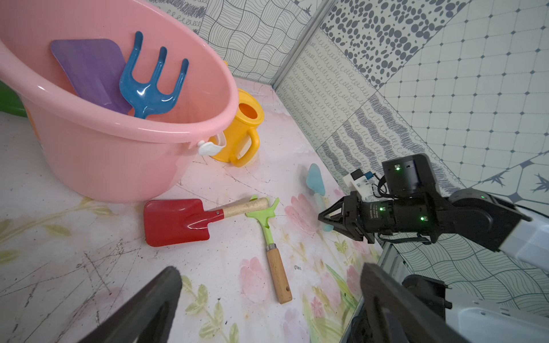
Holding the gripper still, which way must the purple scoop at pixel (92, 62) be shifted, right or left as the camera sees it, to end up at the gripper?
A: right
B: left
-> A
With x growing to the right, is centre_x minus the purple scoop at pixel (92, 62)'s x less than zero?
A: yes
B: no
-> B
